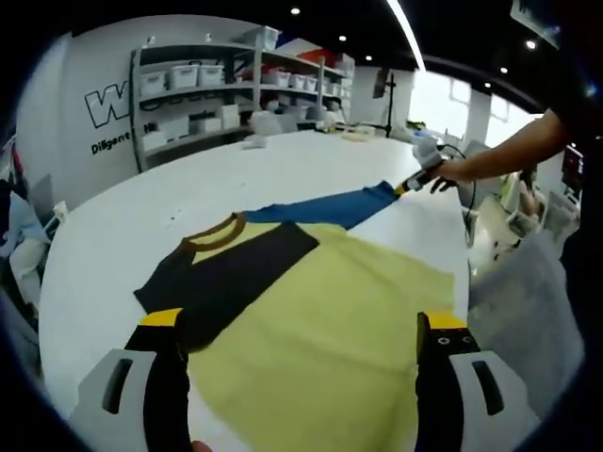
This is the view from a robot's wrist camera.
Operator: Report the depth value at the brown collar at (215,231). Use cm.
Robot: Approximately 35.2 centimetres.
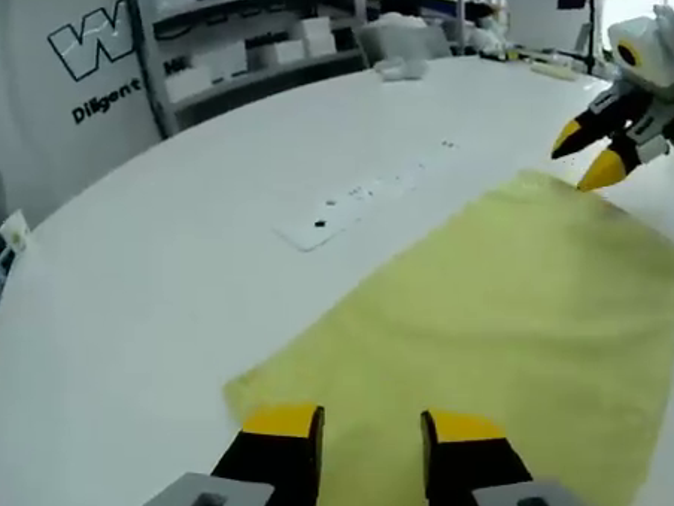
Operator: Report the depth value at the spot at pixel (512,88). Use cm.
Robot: Approximately 67.3 centimetres.
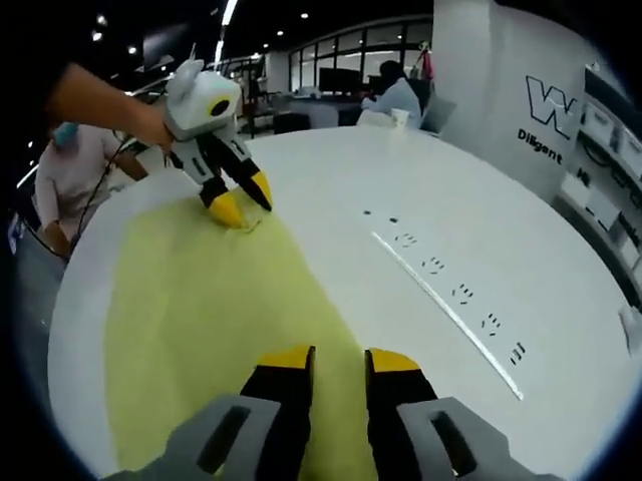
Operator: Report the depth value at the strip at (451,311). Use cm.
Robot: Approximately 15.9 centimetres.
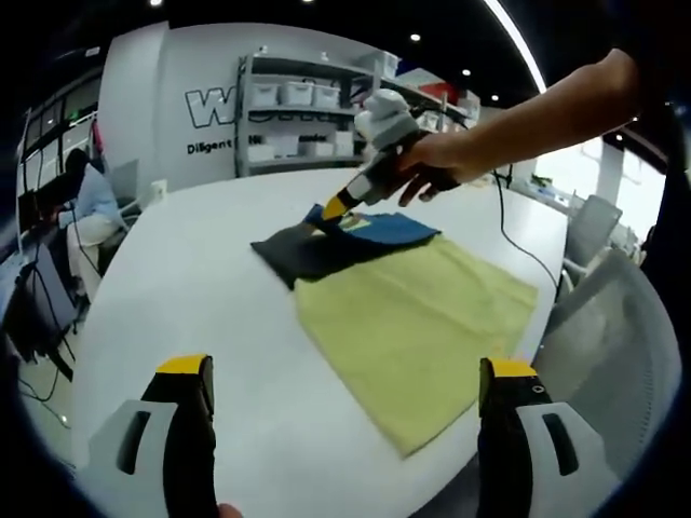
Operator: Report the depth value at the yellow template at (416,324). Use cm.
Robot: Approximately 25.1 centimetres.
